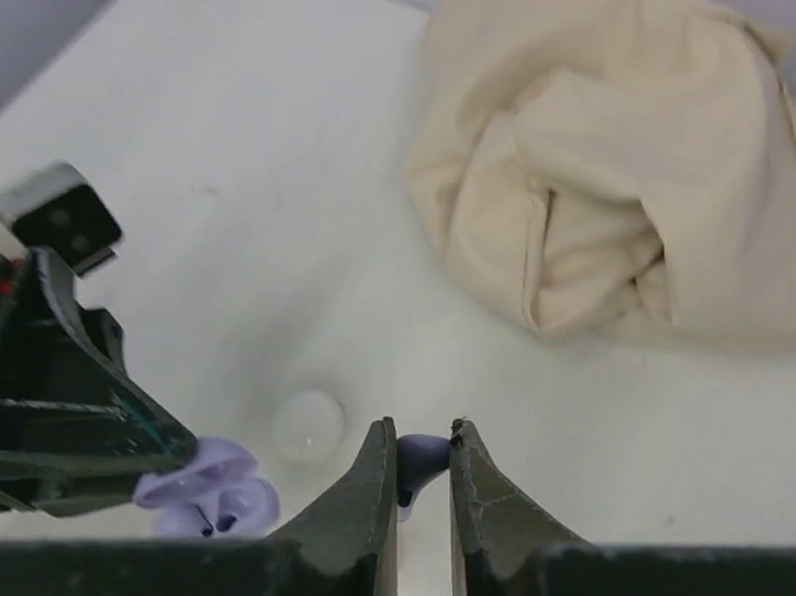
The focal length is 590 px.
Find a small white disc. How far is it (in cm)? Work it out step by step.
Pixel: (310, 425)
Opposite edges: (292, 461), (326, 394)
Size in pixels = √((326 − 292)² + (461 − 394)²) = 75 px
Actual size ≈ 5.0 cm
Depth = focal length × actual size / size in pixels = 590 × 5.0 / 75 = 39.3 cm
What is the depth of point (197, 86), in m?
0.56
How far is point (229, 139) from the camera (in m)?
0.53
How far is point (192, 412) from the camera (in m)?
0.43
